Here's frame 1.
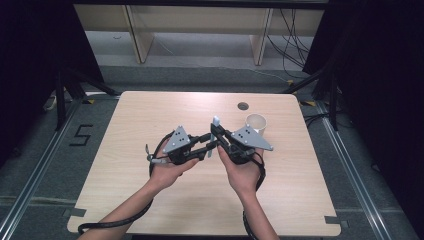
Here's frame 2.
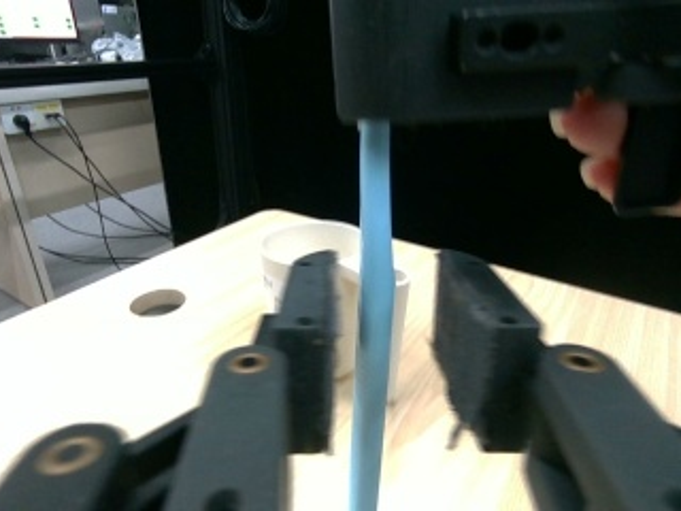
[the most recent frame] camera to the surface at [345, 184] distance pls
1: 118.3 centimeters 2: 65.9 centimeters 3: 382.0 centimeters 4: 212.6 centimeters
1: 118.3 centimeters

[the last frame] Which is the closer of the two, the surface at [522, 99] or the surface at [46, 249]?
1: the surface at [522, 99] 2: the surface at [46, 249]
1: the surface at [522, 99]

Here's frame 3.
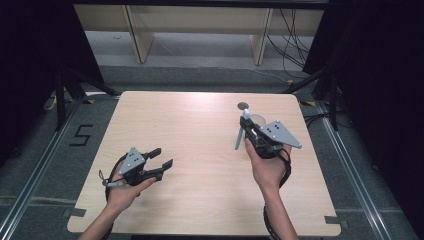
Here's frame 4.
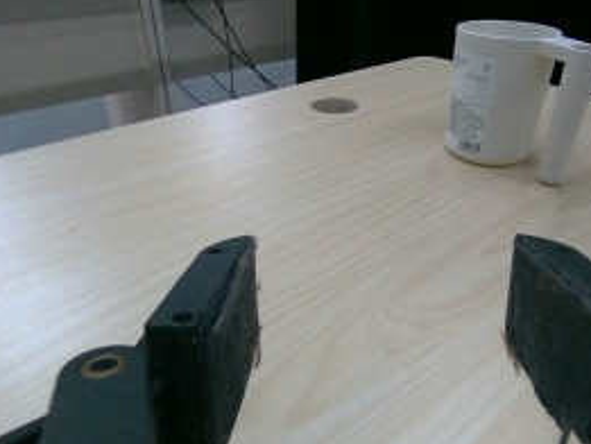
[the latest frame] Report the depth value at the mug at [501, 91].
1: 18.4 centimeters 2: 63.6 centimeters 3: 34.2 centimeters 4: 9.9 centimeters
3: 34.2 centimeters

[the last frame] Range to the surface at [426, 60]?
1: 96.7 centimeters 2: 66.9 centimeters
2: 66.9 centimeters

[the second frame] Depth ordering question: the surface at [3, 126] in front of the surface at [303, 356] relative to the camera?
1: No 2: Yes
1: No

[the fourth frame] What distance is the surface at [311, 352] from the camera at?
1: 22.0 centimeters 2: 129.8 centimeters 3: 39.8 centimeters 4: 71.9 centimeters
1: 22.0 centimeters

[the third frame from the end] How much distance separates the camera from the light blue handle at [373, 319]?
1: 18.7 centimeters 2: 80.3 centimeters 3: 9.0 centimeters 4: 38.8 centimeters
3: 9.0 centimeters

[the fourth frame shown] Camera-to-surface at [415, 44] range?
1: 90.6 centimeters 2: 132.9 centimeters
2: 132.9 centimeters

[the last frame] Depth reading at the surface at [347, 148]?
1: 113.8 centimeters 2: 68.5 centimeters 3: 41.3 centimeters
3: 41.3 centimeters

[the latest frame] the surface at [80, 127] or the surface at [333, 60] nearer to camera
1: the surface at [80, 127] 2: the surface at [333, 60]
2: the surface at [333, 60]

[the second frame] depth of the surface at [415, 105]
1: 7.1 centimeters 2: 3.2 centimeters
1: 7.1 centimeters

